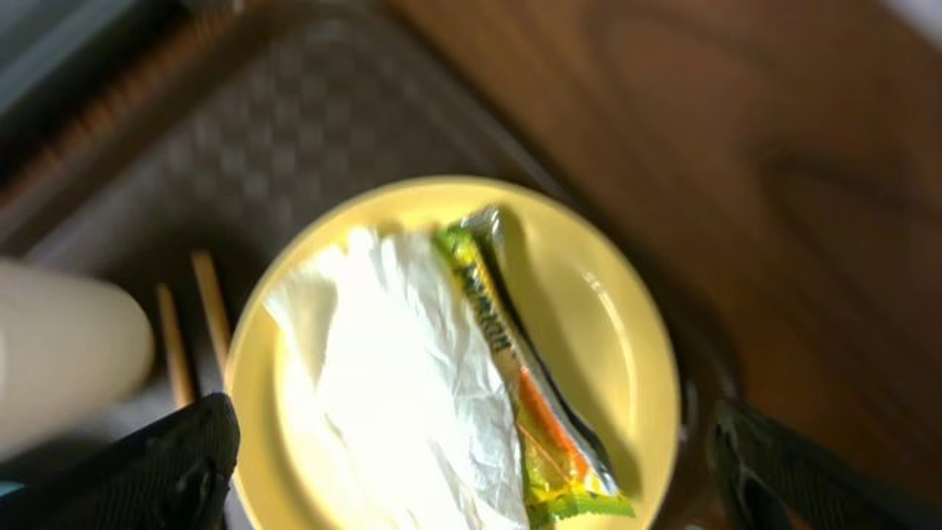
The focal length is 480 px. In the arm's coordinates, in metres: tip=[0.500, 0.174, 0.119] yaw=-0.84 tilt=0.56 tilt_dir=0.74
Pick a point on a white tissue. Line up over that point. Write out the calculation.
White tissue: pixel (371, 311)
Going straight down, the gripper lands at: (468, 381)
Offset right in the picture ≈ -0.042 m
Offset up in the picture ≈ 0.028 m
Picture right, in the arm's axes = (cos(yaw), sin(yaw)) = (cos(-0.84), sin(-0.84)) = (0.667, -0.745)
Picture up, in the arm's axes = (-sin(yaw), cos(yaw)) = (0.745, 0.667)
Move = offset right · picture right + offset up · picture up = -0.042 · (0.667, -0.745) + 0.028 · (0.745, 0.667) = (-0.007, 0.050) m
New position = tip + move = (0.500, 0.174) + (-0.007, 0.050) = (0.493, 0.224) m
Distance to move = √((-0.007)² + 0.050²) = 0.050 m
Lined up before the move (within 0.02 m)? 0.050 ≥ 0.02, so no
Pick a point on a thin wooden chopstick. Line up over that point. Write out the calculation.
Thin wooden chopstick: pixel (178, 368)
Going straight down, the gripper lands at: (468, 381)
Offset right in the picture ≈ -0.133 m
Offset up in the picture ≈ 0.001 m
Picture right, in the arm's axes = (cos(yaw), sin(yaw)) = (cos(-0.84), sin(-0.84)) = (0.667, -0.745)
Picture up, in the arm's axes = (-sin(yaw), cos(yaw)) = (0.745, 0.667)
Move = offset right · picture right + offset up · picture up = -0.133 · (0.667, -0.745) + 0.001 · (0.745, 0.667) = (-0.088, 0.100) m
New position = tip + move = (0.500, 0.174) + (-0.088, 0.100) = (0.412, 0.274) m
Distance to move = √((-0.088)² + 0.100²) = 0.133 m
Lined up before the move (within 0.02 m)? 0.133 ≥ 0.02, so no
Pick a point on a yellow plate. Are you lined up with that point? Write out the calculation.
Yellow plate: pixel (580, 296)
Going straight down, the gripper lands at: (468, 381)
Offset right in the picture ≈ 0.050 m
Offset up in the picture ≈ 0.036 m
Picture right, in the arm's axes = (cos(yaw), sin(yaw)) = (cos(-0.84), sin(-0.84)) = (0.667, -0.745)
Picture up, in the arm's axes = (-sin(yaw), cos(yaw)) = (0.745, 0.667)
Move = offset right · picture right + offset up · picture up = 0.050 · (0.667, -0.745) + 0.036 · (0.745, 0.667) = (0.060, -0.013) m
New position = tip + move = (0.500, 0.174) + (0.060, -0.013) = (0.560, 0.161) m
Distance to move = √(0.060² + (-0.013)²) = 0.061 m
Lined up (within 0.02 m)? 0.061 ≥ 0.02, so no
